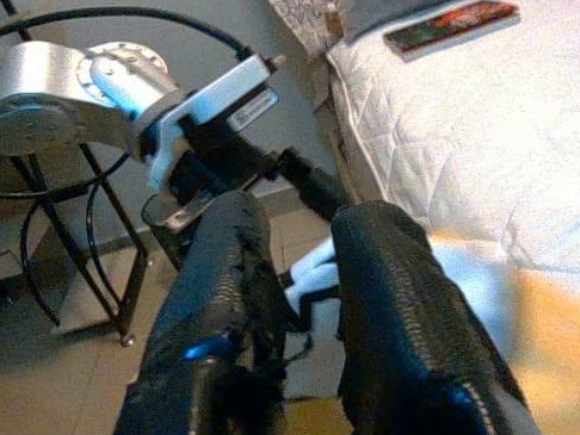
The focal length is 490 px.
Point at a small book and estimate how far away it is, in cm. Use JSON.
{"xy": [464, 23], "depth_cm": 82.5}
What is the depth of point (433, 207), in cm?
55.8
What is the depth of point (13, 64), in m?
0.294
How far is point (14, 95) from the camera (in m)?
0.282
